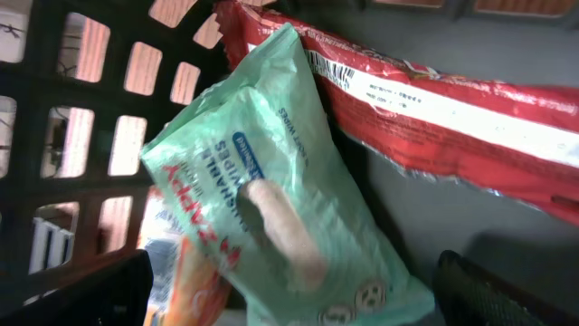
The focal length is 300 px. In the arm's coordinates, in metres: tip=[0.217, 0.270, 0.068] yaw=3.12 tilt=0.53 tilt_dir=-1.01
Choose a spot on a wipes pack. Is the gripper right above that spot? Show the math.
Wipes pack: pixel (244, 163)
Spot straight below the gripper: (296, 258)
Gap right in the image ≈ -0.018 m
Gap up in the image ≈ 0.034 m
Image right, in the arm's axes = (cos(yaw), sin(yaw)) = (cos(3.12), sin(3.12)) = (-1.000, 0.022)
Image up, in the arm's axes = (-sin(yaw), cos(yaw)) = (-0.022, -1.000)
Move = gap right · image right + gap up · image up = -0.018 · (-1.000, 0.022) + 0.034 · (-0.022, -1.000) = (0.017, -0.034) m
New position = tip + move = (0.217, 0.270) + (0.017, -0.034) = (0.234, 0.236) m
Length of the move = √(0.017² + (-0.034)²) = 0.038 m
Lined up (within 0.02 m)? 0.038 ≥ 0.02, so no
